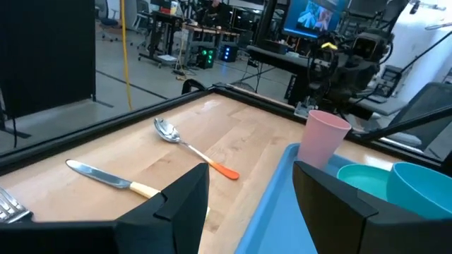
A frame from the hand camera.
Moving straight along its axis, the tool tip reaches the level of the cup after 29.7 cm.
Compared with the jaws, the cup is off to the right.
